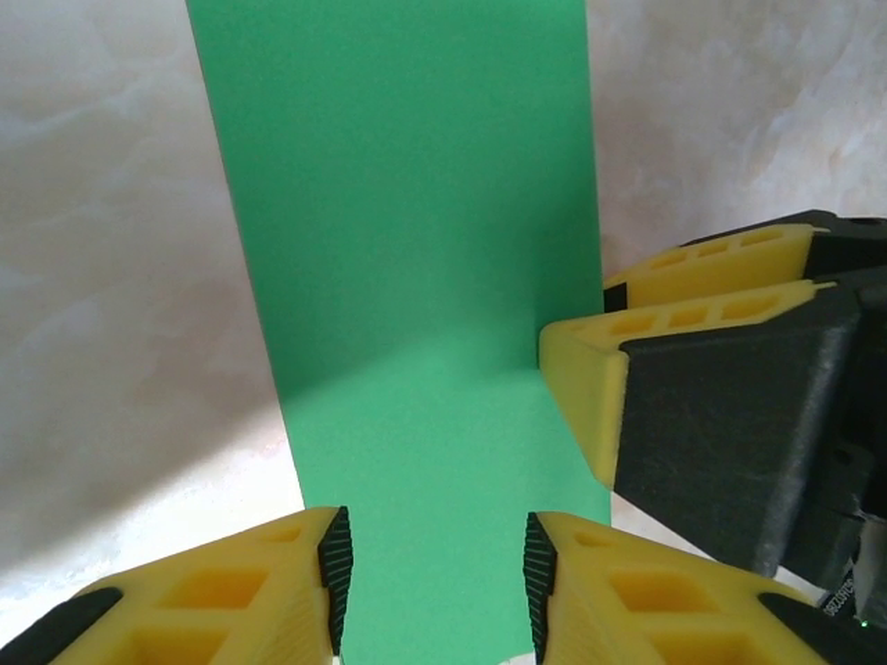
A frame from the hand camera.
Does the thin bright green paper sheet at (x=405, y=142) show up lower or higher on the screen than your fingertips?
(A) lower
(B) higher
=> B
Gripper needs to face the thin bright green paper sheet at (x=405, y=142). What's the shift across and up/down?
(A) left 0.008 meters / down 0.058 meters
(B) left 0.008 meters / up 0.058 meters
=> B
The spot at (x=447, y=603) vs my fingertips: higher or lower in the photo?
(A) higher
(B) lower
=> B
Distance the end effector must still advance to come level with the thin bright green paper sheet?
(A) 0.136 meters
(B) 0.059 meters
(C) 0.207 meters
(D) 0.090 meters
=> B
